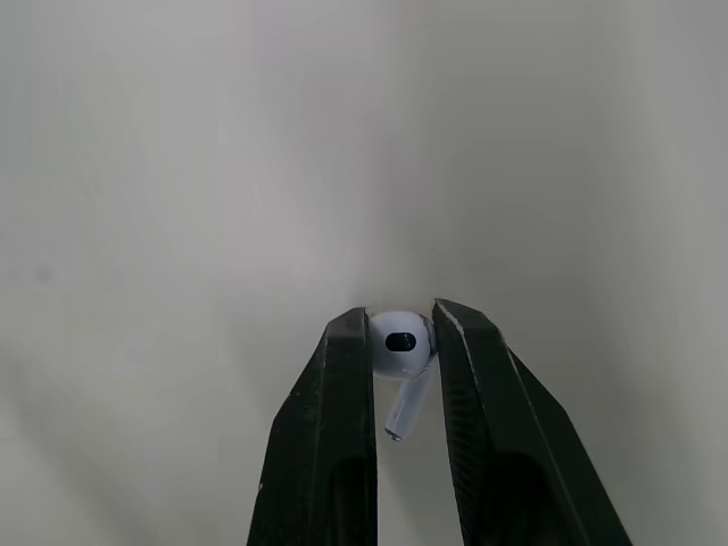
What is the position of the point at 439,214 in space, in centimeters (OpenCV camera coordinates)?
(1.6, -1.3, 9.8)

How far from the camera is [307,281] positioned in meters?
0.103

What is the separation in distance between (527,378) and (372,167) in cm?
5.3

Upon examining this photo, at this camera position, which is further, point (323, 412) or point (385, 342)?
point (385, 342)

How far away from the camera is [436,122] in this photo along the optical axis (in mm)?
93

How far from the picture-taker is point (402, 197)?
9.8cm

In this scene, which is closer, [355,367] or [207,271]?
[355,367]

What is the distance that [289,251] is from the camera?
10.2cm

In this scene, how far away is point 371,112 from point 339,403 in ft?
0.197

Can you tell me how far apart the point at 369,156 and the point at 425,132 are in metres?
0.013

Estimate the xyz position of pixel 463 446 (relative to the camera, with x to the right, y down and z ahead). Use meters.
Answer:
(0.016, 0.028, 0.073)

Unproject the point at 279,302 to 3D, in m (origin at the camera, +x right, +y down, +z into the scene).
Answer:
(-0.020, 0.006, 0.105)

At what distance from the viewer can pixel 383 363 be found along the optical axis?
0.310ft

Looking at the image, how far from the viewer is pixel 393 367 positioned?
0.311 ft

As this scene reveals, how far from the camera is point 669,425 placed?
108mm

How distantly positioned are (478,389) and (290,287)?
5.2 centimetres

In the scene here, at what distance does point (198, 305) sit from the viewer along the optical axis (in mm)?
106

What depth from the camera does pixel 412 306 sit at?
4.07 inches

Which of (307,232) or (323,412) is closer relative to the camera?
(323,412)
